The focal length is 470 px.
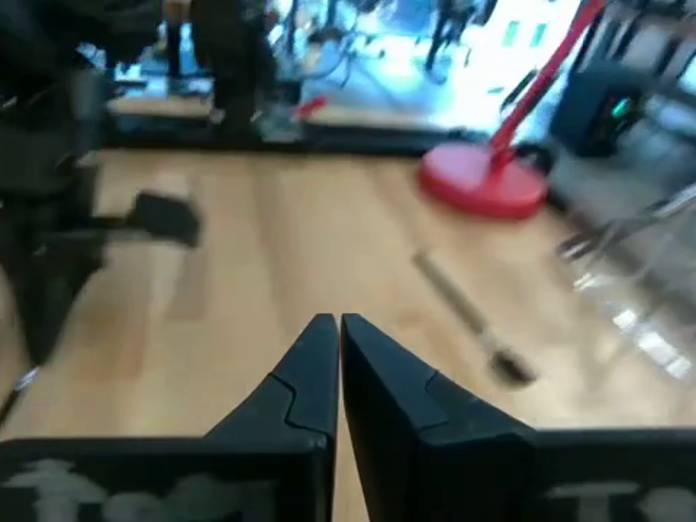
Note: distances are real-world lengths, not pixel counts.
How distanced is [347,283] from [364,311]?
3.4cm

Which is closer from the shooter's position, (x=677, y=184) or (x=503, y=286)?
(x=503, y=286)

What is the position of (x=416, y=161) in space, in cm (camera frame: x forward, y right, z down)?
(62.9, 8.9, -13.1)

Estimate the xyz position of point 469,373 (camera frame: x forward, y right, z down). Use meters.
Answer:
(0.340, 0.084, 0.079)

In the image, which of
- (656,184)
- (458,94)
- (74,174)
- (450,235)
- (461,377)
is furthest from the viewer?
(458,94)

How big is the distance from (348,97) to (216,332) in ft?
10.636

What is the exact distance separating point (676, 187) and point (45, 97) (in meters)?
3.479

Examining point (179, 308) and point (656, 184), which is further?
point (656, 184)

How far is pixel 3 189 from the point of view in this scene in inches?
8.88

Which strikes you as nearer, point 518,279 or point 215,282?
point 215,282

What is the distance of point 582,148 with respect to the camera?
3189mm

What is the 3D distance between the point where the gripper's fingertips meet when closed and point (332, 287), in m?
0.278

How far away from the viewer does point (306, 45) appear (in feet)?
11.678

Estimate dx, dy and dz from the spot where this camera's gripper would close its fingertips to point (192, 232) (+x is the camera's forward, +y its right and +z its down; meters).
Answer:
(0.180, -0.098, -0.035)

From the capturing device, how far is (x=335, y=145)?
1.935 ft

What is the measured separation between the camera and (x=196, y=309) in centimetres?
33.7

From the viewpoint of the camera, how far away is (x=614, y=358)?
382 millimetres

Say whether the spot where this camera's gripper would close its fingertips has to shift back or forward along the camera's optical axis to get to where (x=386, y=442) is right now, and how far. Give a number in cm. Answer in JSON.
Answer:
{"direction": "back", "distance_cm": 3.6}

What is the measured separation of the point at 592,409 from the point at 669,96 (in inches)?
131.78

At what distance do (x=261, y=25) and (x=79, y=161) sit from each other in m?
0.313

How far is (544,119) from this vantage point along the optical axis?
3492 mm

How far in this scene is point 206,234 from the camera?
41.5 centimetres

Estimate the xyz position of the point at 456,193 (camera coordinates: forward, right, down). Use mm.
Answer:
(529, 116, -74)

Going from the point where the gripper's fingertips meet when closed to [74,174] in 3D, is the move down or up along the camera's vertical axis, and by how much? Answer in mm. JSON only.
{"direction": "up", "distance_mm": 65}

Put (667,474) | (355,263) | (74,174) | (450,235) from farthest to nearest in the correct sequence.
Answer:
(450,235) → (355,263) → (74,174) → (667,474)

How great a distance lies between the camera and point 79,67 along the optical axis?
283mm

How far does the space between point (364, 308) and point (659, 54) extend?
386.9 centimetres
